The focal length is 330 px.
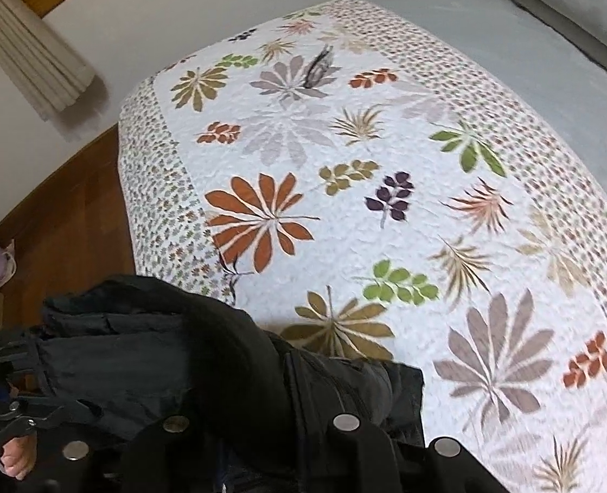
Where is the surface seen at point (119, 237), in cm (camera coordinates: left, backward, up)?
(72.6, -118.3, 4.5)

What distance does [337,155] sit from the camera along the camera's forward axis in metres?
0.52

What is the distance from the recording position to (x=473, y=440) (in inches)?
12.27

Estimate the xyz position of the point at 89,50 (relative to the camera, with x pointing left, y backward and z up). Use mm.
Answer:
(791, -937, 801)

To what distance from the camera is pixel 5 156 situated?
103.9 cm

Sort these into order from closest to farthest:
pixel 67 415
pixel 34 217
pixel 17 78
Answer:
pixel 67 415 → pixel 17 78 → pixel 34 217

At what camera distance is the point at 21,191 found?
4.022 feet

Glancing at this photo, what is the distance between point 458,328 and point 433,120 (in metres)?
0.35

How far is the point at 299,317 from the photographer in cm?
41.5

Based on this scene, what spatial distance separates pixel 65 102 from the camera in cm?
92.2

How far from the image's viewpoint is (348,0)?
0.76m

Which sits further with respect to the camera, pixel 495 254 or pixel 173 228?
pixel 173 228

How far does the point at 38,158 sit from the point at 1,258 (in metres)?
0.63

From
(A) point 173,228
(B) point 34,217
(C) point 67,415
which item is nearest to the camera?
(C) point 67,415

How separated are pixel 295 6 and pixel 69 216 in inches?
56.87

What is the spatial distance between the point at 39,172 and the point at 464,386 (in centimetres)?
180.3

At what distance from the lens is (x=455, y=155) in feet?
1.60

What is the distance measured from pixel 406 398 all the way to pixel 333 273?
0.18m

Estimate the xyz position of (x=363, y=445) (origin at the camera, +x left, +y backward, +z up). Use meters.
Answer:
(-0.016, -0.072, -0.049)

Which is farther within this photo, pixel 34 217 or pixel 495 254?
pixel 34 217

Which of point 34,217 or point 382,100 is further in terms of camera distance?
point 34,217

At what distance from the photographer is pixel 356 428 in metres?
0.08

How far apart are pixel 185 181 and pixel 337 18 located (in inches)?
22.82
